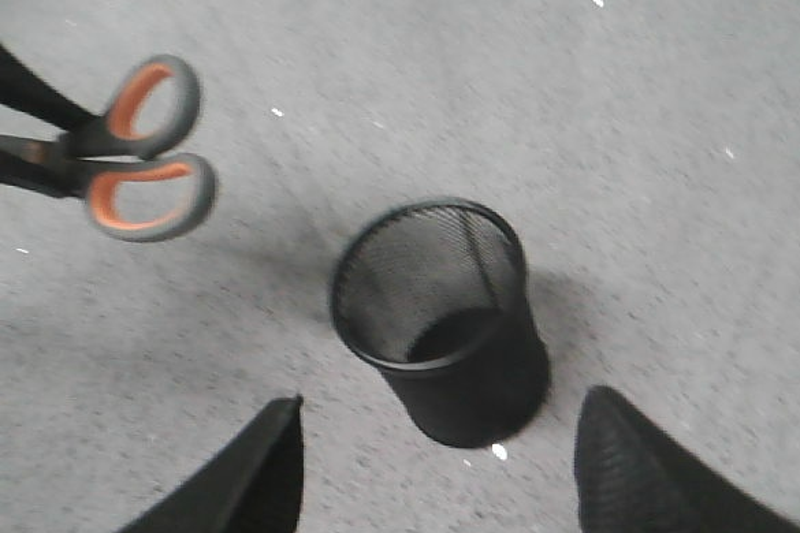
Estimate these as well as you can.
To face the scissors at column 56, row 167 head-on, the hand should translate 6.7 inches left and 0.1 inches up.
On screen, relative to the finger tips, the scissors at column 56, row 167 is higher.
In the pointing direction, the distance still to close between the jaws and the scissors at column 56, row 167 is 7.9 inches.
